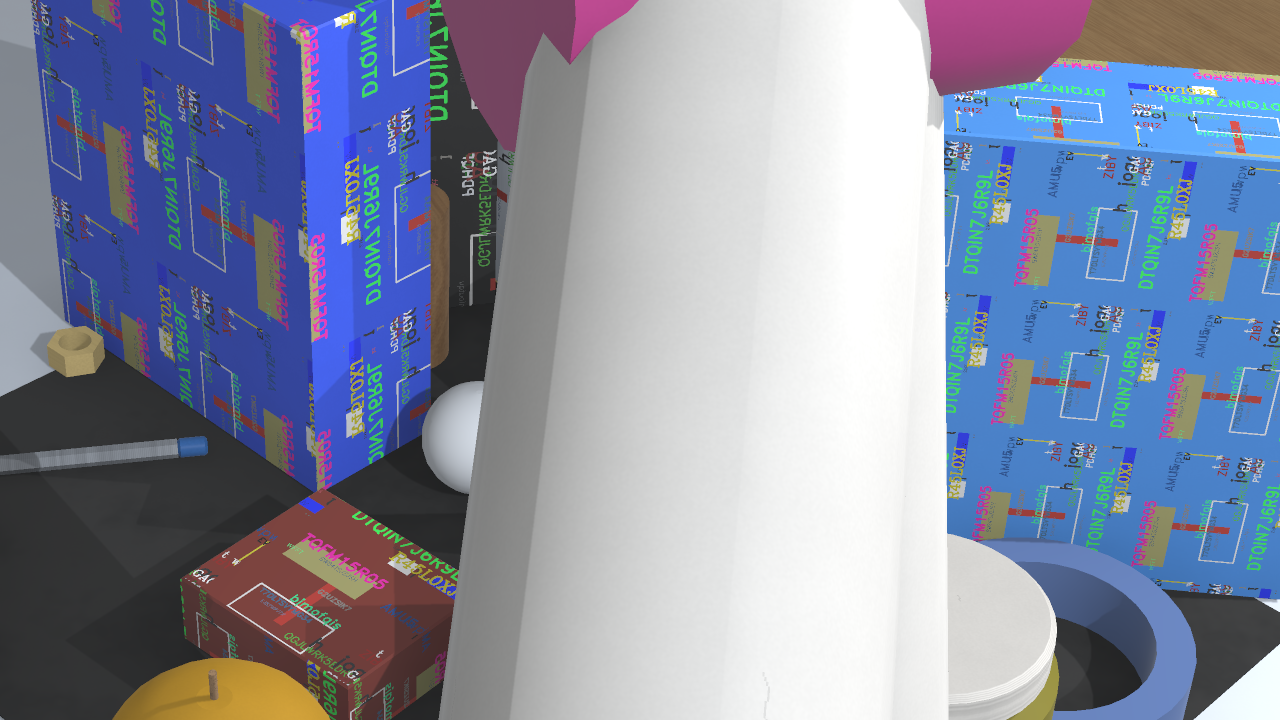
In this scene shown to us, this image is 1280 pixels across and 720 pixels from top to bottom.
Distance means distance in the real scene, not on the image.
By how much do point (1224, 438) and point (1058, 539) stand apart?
7.3 centimetres

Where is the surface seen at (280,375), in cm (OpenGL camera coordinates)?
(-13.3, -0.6, -91.3)

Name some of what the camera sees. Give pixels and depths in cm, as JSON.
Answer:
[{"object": "nut", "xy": [75, 351], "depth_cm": 98.0}]

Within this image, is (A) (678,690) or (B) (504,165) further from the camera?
(B) (504,165)

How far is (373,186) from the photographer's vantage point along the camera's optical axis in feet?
2.875

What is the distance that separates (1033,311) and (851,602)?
1.544ft

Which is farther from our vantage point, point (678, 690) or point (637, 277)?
point (637, 277)

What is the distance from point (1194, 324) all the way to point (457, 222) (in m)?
0.316

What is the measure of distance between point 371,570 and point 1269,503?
320 mm

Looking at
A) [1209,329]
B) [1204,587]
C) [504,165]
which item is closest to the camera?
[1209,329]

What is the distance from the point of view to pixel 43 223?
107.2 cm

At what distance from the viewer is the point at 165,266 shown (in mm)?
938

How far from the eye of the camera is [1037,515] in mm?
894

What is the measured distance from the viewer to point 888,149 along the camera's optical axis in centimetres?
42.1

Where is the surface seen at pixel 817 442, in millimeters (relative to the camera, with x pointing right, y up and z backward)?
(28, -13, -390)

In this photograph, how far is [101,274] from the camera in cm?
97.5

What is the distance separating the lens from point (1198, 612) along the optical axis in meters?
0.901

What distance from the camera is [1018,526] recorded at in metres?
0.898
